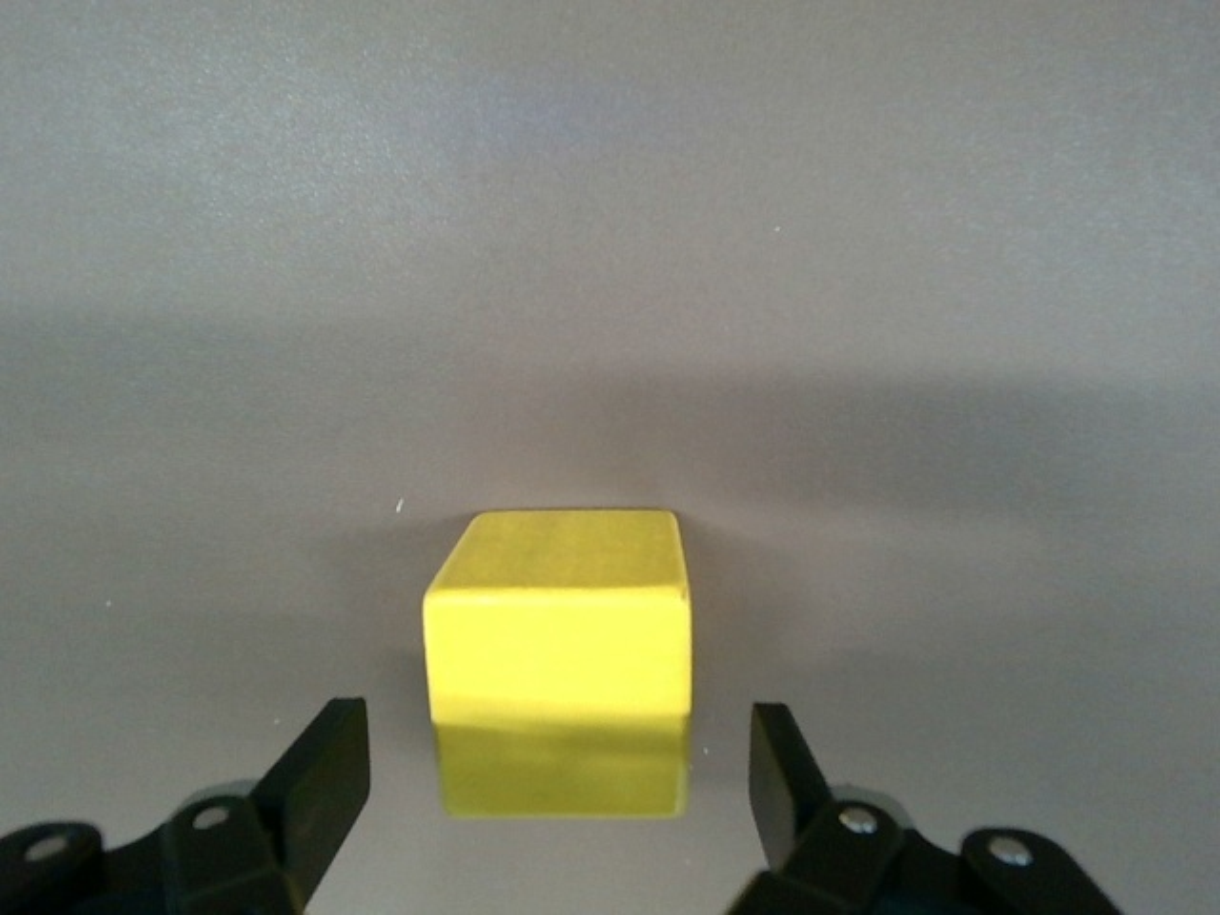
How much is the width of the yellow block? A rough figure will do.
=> It measures about 5cm.
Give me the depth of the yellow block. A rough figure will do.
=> 14cm or so.
